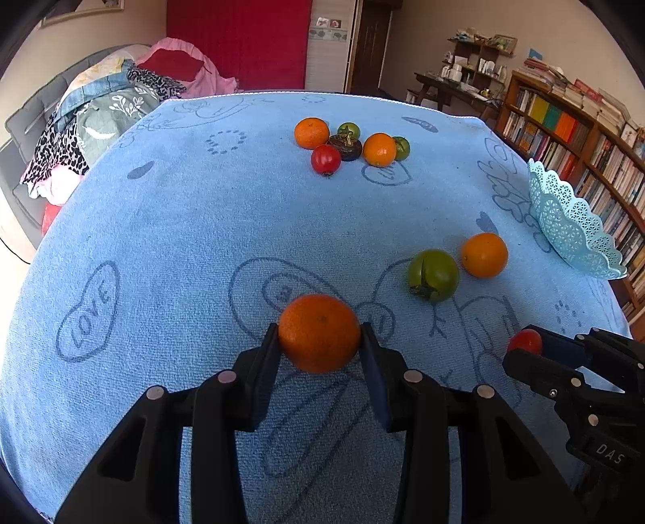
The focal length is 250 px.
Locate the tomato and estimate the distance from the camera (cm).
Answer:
(525, 342), 10.6 cm

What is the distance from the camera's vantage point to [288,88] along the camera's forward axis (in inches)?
95.59

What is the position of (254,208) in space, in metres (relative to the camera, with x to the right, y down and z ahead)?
(-0.052, -0.045, 0.189)

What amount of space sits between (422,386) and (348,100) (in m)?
0.53

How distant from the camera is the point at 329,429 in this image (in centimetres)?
10.5

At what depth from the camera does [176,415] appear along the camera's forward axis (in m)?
0.06

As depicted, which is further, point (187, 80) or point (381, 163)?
point (187, 80)

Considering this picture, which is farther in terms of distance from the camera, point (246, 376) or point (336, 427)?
point (336, 427)

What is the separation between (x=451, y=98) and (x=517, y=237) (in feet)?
9.94

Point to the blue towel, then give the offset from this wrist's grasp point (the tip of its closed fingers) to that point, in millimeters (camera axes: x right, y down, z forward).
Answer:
[161, 242], offset (-117, -52, 27)

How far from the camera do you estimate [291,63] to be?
219.6cm

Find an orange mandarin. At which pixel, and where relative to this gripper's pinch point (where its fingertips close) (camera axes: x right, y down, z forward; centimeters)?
(319, 333), offset (0.0, -0.6, -2.6)

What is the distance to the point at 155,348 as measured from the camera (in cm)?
11.3

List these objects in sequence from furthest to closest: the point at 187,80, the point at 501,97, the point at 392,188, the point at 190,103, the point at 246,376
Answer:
the point at 501,97
the point at 187,80
the point at 190,103
the point at 392,188
the point at 246,376

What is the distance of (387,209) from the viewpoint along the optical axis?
210 millimetres

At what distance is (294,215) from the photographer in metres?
0.19

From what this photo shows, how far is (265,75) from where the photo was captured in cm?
224.6

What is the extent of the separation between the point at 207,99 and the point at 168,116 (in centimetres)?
10.6

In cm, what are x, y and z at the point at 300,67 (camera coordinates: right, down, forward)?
(-23.7, -236.2, 225.4)

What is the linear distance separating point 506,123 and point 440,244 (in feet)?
6.62
